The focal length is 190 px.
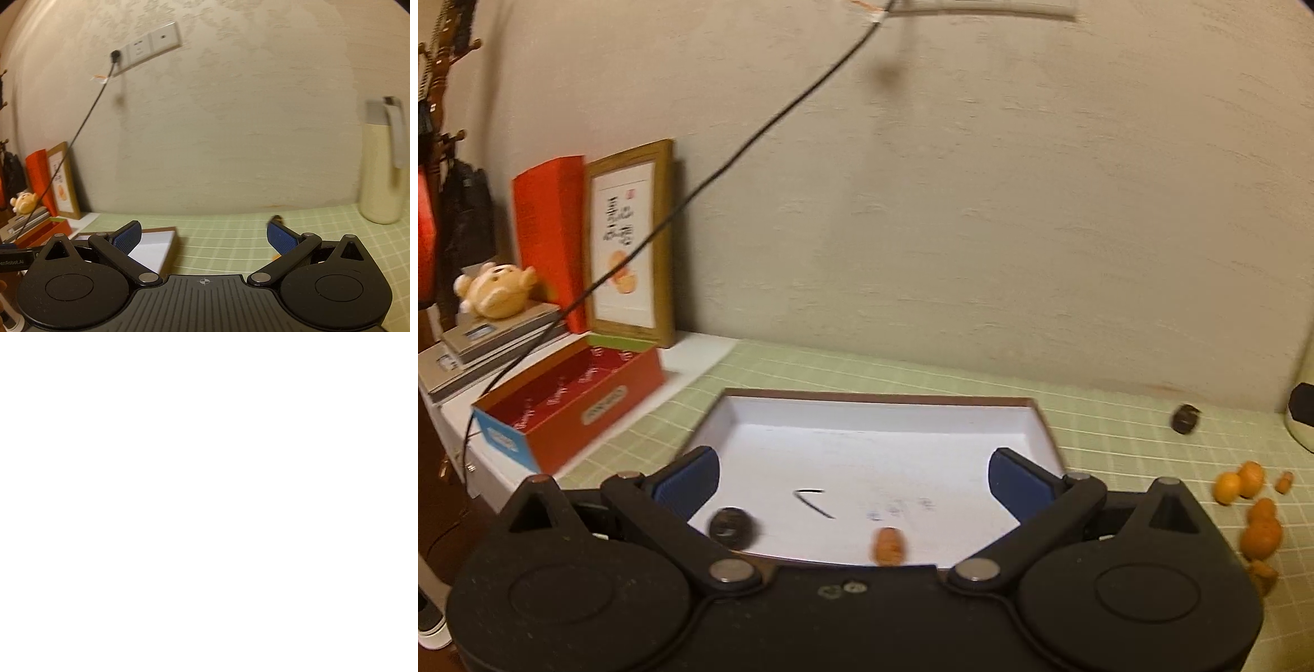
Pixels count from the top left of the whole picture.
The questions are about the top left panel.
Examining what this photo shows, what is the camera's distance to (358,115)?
346 millimetres

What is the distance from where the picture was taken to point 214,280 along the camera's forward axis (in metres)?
0.06

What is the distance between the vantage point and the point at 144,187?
0.62 metres

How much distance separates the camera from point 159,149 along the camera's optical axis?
554 millimetres

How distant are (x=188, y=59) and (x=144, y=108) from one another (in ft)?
0.64

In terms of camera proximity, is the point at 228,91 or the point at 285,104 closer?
the point at 285,104

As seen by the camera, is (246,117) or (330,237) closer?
(330,237)

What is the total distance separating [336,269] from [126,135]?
62.9cm

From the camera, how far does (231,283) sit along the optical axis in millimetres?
55

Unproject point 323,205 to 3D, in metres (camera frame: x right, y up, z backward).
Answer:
(0.319, -0.081, -0.449)

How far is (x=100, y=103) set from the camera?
570mm

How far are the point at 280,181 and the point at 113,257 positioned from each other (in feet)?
1.53

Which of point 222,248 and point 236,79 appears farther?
point 236,79

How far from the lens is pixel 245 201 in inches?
20.44

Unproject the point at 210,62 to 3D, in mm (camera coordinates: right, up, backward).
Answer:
(14, 293, -427)

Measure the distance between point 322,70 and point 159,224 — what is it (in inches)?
23.55

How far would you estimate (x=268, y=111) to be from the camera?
42.7 centimetres
